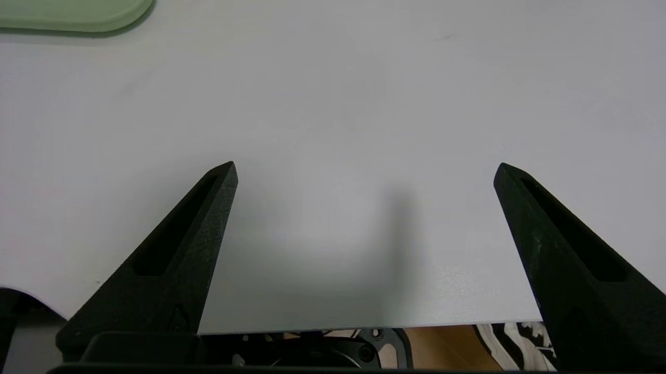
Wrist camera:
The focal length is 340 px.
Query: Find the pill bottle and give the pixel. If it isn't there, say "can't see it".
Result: can't see it
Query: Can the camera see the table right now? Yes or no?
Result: yes
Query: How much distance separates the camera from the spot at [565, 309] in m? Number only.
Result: 0.078
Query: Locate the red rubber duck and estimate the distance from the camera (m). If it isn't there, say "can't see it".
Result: can't see it
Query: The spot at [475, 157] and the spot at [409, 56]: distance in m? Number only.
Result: 0.081
